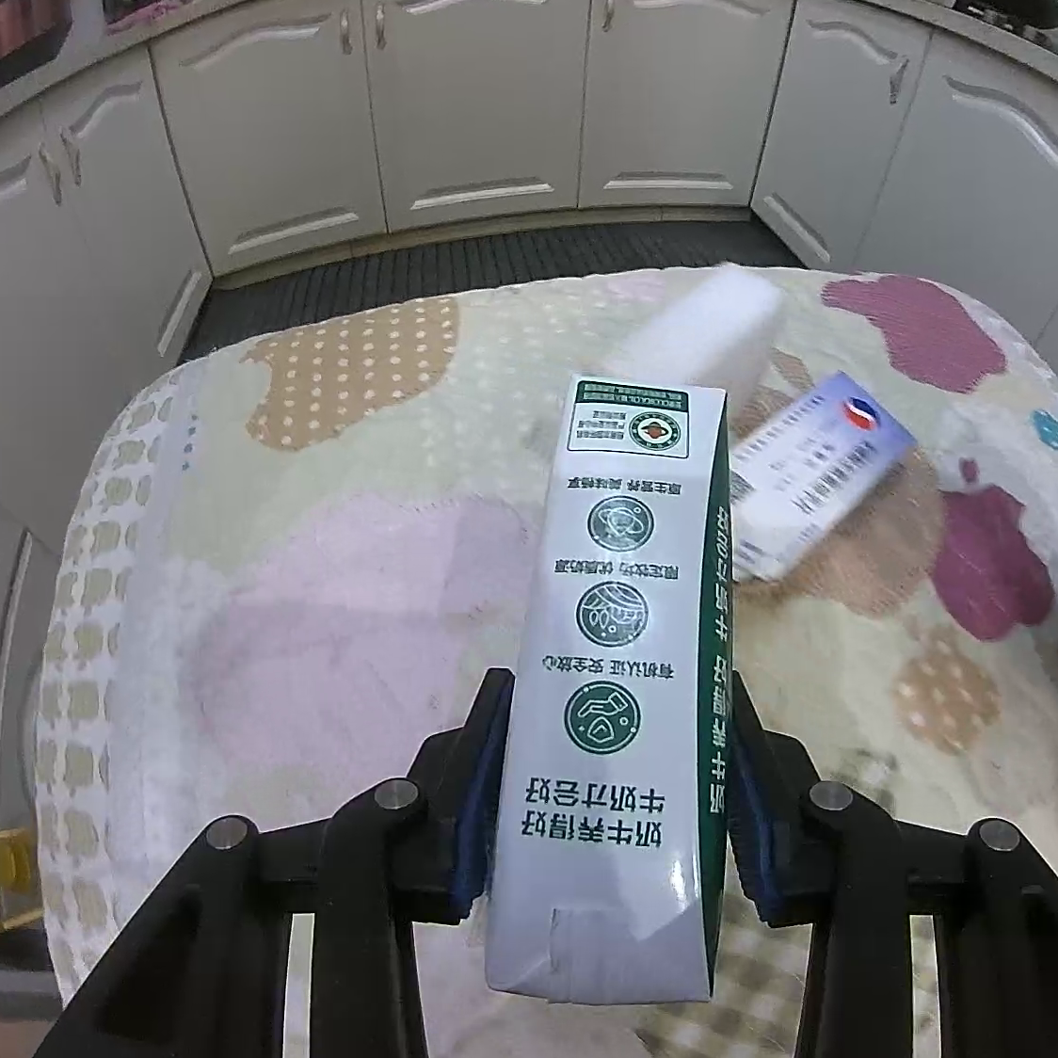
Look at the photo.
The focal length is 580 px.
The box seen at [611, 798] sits 0.081 meters from the camera.
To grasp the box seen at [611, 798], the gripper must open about 0.034 meters.
